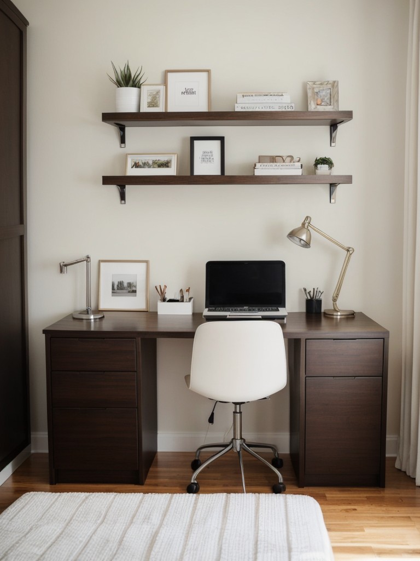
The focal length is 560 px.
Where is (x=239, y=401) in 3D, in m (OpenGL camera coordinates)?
(0.14, -0.57, -2.62)

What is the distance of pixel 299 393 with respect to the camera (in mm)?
2799

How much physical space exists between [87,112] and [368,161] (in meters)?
1.63

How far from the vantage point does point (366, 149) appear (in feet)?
10.3

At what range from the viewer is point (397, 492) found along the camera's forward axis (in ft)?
9.19

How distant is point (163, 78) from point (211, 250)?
1.01 meters

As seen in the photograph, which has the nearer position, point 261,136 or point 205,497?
point 205,497

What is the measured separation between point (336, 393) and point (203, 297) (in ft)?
3.10

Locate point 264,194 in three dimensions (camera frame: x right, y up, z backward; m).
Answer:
(0.32, 0.49, -3.19)

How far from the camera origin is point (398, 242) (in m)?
3.17

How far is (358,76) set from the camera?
310 centimetres

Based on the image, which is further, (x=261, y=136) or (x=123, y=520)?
(x=261, y=136)

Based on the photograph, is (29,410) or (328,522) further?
(29,410)

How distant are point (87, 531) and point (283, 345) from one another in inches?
52.5

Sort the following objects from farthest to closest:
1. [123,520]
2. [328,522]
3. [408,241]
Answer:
1. [408,241]
2. [328,522]
3. [123,520]

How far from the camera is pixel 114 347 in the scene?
2.78 m

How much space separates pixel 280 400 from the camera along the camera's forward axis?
3.29 m

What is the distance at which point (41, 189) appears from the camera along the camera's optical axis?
3.24m

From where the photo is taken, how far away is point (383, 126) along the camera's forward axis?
123 inches

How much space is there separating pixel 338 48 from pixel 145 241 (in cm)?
153

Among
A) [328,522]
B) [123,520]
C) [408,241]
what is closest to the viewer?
[123,520]

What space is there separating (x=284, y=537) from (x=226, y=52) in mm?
2570

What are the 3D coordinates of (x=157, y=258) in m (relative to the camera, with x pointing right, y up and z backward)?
(-0.31, 0.13, -3.26)
